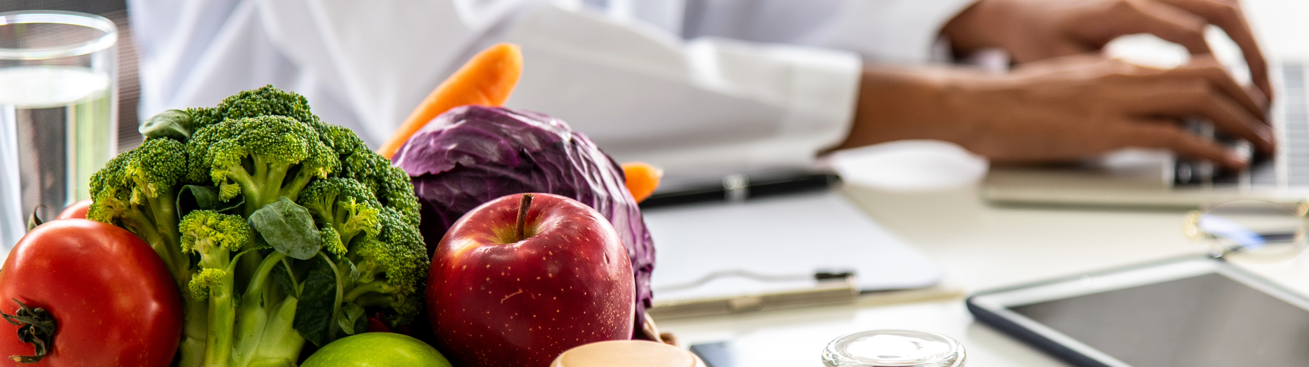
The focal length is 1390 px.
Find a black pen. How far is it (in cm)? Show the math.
Pixel: (745, 189)
Edges: (640, 205), (839, 176)
Size in the image = √((839 - 640)² + (205 - 176)²) = 201 px
Actual size ≈ 12.6 cm
Distance from the camera = focal length · actual size / size in the image = 1390 · 12.6 / 201 = 87.1 cm
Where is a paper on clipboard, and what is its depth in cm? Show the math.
Pixel: (778, 248)
Edges: (657, 248), (943, 271)
Size in the image = √((943 - 657)² + (271 - 248)²) = 287 px
Actual size ≈ 15.6 cm
Distance from the camera = focal length · actual size / size in the image = 1390 · 15.6 / 287 = 75.6 cm
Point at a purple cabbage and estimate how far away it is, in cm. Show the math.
Pixel: (520, 167)
Edges: (410, 138), (643, 219)
Size in the image = √((643 - 410)² + (219 - 138)²) = 247 px
Actual size ≈ 9.3 cm
Distance from the camera = focal length · actual size / size in the image = 1390 · 9.3 / 247 = 52.3 cm
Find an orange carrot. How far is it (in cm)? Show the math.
Pixel: (465, 91)
Edges: (377, 150), (521, 52)
Size in the image = √((521 - 377)² + (150 - 52)²) = 174 px
Actual size ≈ 7.1 cm
Distance from the camera = focal length · actual size / size in the image = 1390 · 7.1 / 174 = 56.7 cm
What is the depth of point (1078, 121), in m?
0.957
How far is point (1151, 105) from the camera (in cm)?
95.6
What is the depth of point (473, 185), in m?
0.516
